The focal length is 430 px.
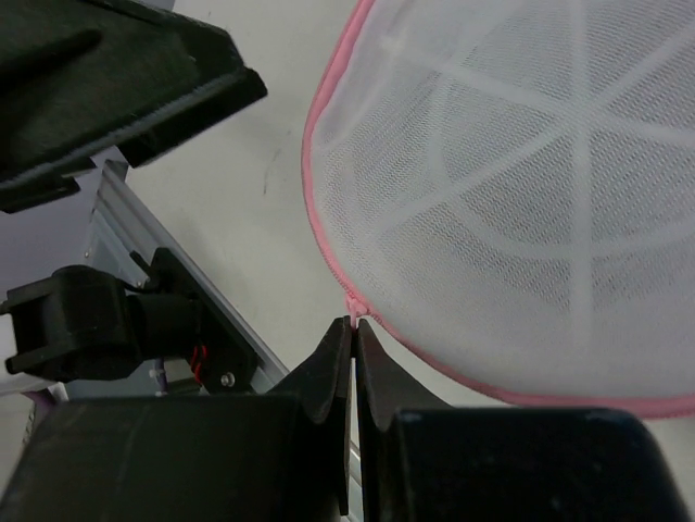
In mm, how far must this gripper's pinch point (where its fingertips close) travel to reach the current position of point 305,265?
208

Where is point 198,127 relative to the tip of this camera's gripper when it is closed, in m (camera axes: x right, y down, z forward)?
(-0.078, -0.088, 0.064)

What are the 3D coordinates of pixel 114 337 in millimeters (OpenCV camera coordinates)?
(-190, 55, 333)

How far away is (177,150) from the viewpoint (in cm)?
47.9

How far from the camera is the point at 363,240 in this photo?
0.144m

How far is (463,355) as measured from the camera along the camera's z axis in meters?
0.140

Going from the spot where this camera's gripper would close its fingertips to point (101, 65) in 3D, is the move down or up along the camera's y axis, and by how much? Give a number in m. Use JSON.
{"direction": "up", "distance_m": 0.071}

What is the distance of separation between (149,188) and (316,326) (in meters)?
0.317

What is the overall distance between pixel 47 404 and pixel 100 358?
470 millimetres

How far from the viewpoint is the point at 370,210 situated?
0.144 m

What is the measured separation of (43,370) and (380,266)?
0.987ft

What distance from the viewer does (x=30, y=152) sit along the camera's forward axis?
0.111 meters

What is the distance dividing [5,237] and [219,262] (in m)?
0.339

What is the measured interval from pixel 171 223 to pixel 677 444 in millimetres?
484

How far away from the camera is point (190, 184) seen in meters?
0.463

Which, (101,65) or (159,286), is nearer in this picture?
(101,65)

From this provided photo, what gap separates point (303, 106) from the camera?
14.00 inches

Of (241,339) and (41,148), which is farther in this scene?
(241,339)

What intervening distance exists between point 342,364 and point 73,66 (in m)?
0.103

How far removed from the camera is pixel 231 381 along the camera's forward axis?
0.394 meters

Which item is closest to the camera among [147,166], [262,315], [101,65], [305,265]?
[101,65]

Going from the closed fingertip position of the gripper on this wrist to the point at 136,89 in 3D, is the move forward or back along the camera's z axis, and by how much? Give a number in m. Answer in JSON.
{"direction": "back", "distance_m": 0.036}

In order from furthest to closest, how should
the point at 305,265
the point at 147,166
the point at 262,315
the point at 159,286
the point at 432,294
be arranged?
the point at 147,166 → the point at 159,286 → the point at 262,315 → the point at 305,265 → the point at 432,294

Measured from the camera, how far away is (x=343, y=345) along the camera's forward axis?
0.122 meters

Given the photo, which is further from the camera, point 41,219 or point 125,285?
point 41,219

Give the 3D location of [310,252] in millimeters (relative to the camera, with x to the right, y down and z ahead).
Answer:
(-38, -12, 349)

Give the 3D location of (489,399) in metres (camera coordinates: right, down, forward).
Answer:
(0.081, 0.080, 0.258)
